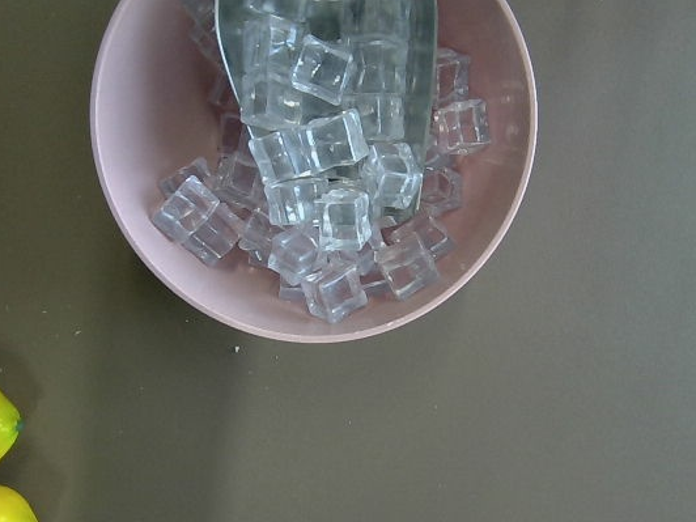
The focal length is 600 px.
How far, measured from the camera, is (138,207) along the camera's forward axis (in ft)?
0.958

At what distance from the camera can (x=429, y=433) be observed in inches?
14.96

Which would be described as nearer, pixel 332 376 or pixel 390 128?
pixel 390 128

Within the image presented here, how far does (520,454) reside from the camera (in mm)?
382

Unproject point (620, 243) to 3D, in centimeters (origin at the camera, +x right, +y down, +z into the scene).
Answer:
(16.8, -1.0, 37.3)

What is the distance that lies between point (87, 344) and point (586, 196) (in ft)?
1.054

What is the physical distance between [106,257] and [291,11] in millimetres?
189

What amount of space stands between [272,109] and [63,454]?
26.0 centimetres

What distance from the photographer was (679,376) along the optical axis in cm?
37.9

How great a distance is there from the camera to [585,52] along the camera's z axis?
14.38 inches

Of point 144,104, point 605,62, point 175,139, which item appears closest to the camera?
point 144,104

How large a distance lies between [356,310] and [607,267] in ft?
0.569

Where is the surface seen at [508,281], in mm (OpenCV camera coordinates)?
(99, 13, 374)

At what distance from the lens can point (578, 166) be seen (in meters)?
0.370

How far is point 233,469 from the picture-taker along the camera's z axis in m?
0.381

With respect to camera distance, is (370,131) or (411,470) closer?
(370,131)

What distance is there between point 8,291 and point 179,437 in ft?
0.457

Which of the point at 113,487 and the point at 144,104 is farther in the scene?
the point at 113,487

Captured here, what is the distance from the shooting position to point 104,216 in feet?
1.212

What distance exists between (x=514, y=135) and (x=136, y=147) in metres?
0.185

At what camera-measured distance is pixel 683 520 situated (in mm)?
385

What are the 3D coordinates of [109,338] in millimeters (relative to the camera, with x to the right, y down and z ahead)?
(-148, 48, 374)

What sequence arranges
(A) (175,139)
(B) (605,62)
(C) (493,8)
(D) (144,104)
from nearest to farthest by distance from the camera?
1. (C) (493,8)
2. (D) (144,104)
3. (A) (175,139)
4. (B) (605,62)
